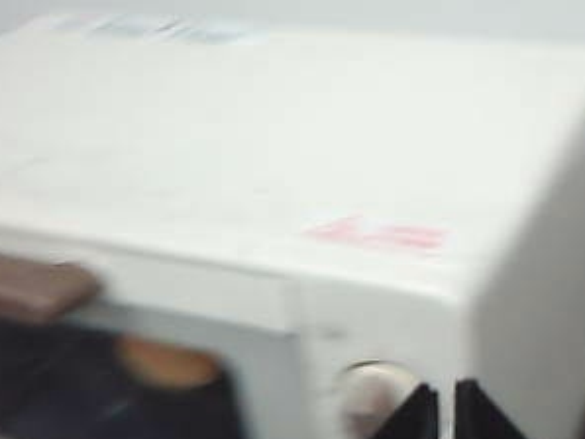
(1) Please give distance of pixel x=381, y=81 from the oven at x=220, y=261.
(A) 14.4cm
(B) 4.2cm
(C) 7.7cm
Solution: (A)
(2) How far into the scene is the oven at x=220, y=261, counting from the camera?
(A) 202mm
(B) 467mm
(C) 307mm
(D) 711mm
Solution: (C)
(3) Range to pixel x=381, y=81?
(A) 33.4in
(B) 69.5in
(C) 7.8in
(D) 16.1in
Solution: (D)
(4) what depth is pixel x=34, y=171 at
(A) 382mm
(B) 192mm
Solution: (A)
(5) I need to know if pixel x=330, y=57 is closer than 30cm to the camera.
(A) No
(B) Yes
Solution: (A)
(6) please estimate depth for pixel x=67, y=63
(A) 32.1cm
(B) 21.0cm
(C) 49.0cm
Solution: (C)
